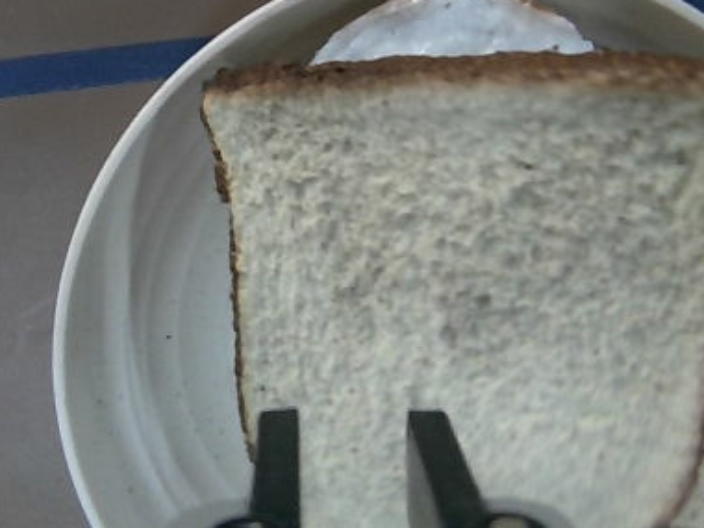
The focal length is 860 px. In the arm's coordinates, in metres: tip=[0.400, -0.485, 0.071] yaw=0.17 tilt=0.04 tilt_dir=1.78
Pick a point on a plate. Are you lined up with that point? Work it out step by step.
Plate: at (150, 436)
Going straight down, the gripper lands at: (342, 400)
Offset right in the image ≈ -0.049 m
Offset up in the image ≈ -0.020 m
Image right, in the arm's axes = (cos(yaw), sin(yaw)) = (cos(0.17), sin(0.17)) = (0.986, 0.169)
Image up, in the arm's axes = (-sin(yaw), cos(yaw)) = (-0.169, 0.986)
Move = offset right × image right + offset up × image up = -0.049 × (0.986, 0.169) + (-0.020) × (-0.169, 0.986) = (-0.045, -0.028) m
New position = tip + move = (0.400, -0.485) + (-0.045, -0.028) = (0.355, -0.513) m
Distance to move = √((-0.045)² + (-0.028)²) = 0.053 m
Lined up (within 0.02 m)? 0.053 ≥ 0.02, so no
